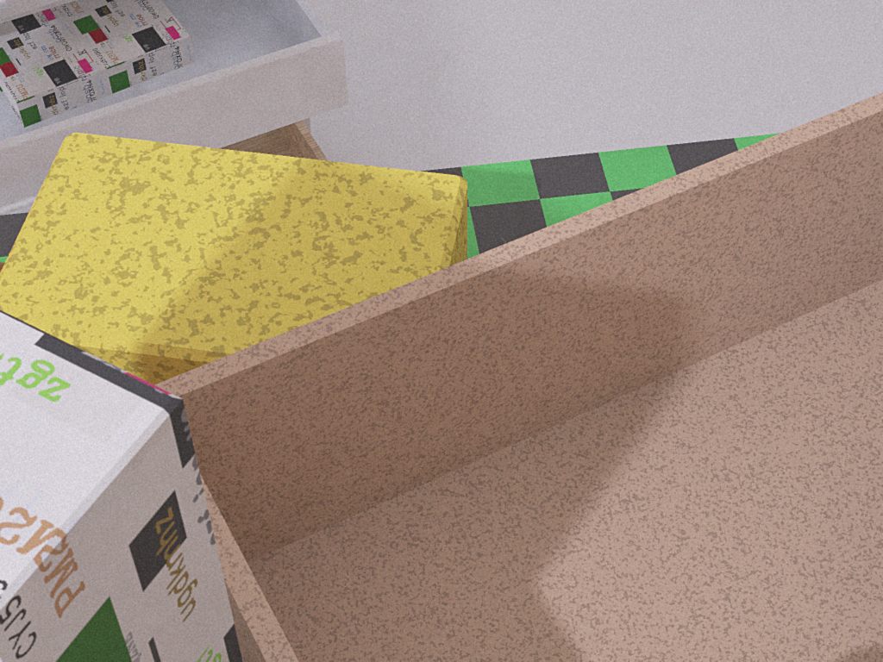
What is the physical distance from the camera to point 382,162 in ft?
5.526

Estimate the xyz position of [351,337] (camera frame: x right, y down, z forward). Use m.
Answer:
(-0.020, 0.001, 0.340)

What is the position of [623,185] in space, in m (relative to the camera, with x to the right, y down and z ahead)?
(0.055, -0.044, 0.471)

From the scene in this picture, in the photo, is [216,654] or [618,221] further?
[618,221]

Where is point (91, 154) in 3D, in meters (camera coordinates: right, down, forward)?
(-0.096, -0.048, 0.426)

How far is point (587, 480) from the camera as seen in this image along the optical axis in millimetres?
397

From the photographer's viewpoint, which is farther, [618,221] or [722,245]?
[722,245]

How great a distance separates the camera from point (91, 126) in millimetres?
1324

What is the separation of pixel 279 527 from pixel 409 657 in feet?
0.147

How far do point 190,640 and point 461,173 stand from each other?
0.878 feet

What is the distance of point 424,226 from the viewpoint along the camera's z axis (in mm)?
407

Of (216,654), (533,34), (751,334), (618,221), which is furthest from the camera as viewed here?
(533,34)

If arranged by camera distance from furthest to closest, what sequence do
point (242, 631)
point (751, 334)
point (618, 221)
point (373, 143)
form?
1. point (373, 143)
2. point (751, 334)
3. point (618, 221)
4. point (242, 631)

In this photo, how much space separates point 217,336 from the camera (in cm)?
38.4

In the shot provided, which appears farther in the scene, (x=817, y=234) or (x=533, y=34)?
(x=533, y=34)

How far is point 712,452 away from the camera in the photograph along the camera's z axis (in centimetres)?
40.2

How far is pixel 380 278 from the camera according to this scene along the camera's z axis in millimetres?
396

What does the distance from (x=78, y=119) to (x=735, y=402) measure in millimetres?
1007

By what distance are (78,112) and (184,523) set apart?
50.63 inches

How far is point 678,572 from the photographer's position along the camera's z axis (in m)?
0.379

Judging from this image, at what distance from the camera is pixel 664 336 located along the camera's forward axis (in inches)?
15.89

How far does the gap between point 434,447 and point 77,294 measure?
9.9 centimetres

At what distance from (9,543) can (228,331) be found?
0.204 meters
